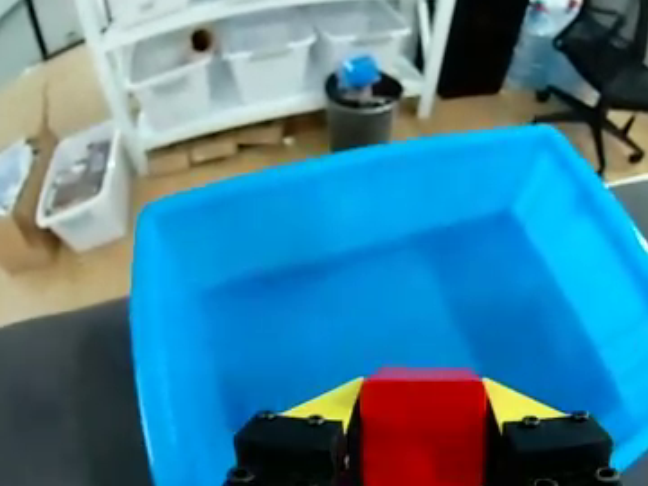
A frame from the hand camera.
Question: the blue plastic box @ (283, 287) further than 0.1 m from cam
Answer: yes

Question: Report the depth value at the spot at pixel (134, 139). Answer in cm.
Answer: 121.3 cm

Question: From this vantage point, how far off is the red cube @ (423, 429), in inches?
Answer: 3.5 in

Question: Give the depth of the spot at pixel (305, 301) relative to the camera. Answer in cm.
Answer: 20.7 cm

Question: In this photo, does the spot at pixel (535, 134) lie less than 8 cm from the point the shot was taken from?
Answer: no

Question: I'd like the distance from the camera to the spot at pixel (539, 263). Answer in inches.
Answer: 8.3 in

